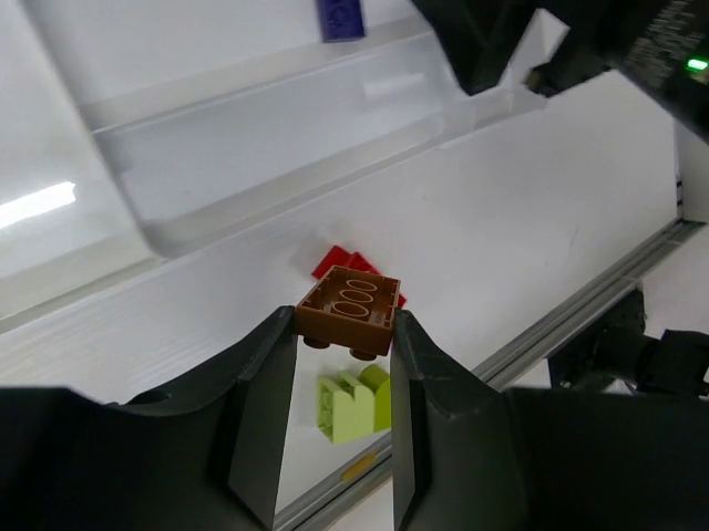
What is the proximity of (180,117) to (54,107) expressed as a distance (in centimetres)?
6.6

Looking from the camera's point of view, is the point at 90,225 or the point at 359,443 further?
the point at 359,443

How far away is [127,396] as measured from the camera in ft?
0.956

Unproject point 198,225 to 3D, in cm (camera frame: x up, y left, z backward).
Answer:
(3.0, 10.4, -29.0)

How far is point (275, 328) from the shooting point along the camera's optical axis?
4.72 inches

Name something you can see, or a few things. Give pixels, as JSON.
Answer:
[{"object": "glossy brown-orange brick", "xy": [349, 313]}]

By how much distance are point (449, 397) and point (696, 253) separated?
767 mm

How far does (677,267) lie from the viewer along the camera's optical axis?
63.0cm

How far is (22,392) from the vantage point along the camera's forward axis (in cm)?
3.4

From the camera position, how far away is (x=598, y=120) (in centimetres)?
48.7

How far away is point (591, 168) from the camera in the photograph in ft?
1.632

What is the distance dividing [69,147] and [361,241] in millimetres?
209

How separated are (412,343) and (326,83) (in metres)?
0.262

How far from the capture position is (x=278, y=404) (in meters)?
0.114

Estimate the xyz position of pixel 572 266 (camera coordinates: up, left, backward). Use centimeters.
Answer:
(0.4, -26.0, -51.6)

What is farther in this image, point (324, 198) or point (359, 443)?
point (359, 443)

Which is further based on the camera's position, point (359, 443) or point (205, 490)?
point (359, 443)

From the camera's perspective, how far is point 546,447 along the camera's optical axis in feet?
0.105
